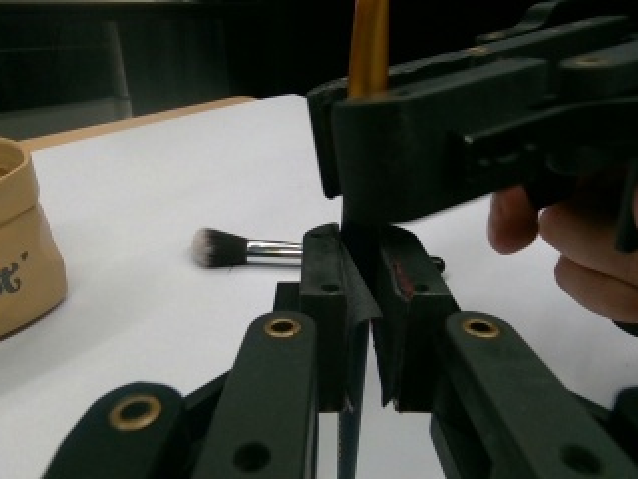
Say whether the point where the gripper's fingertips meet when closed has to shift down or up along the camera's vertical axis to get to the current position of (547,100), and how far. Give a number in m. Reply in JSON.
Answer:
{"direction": "up", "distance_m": 0.034}

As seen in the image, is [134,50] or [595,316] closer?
[595,316]

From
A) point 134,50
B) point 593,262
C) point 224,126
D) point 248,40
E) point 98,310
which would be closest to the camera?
point 593,262

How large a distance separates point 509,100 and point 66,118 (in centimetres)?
183.7

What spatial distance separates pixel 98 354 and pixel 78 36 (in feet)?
5.52

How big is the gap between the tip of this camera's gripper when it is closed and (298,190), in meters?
0.25

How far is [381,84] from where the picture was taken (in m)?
0.08

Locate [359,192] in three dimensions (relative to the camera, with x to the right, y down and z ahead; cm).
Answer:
(0.7, -0.8, 7.8)

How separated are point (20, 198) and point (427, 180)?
18.3 centimetres

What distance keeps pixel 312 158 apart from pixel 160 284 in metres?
0.22

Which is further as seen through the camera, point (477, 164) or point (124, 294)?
point (124, 294)

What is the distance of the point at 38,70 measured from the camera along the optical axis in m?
1.47

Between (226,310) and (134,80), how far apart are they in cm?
175.5

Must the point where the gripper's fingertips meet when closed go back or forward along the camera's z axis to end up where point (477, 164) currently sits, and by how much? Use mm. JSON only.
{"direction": "back", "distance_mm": 36}

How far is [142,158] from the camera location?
39.1 centimetres

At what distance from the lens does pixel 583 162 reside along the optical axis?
0.08 metres

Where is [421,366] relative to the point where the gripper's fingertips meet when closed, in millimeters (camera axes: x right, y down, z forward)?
(8, 12, -45)

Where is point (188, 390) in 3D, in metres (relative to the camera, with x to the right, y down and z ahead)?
(-0.056, 0.064, 0.184)

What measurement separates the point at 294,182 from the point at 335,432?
0.23 meters

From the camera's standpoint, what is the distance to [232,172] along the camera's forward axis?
1.241 feet

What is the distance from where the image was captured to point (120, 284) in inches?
9.43

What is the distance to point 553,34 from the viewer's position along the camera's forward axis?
0.11 meters

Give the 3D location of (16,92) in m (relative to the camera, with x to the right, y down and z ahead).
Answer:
(-1.027, -0.498, 1.447)

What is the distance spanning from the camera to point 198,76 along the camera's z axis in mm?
2052

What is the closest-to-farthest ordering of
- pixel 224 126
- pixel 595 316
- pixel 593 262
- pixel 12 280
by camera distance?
pixel 593 262 → pixel 12 280 → pixel 595 316 → pixel 224 126

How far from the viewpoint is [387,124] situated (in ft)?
0.24
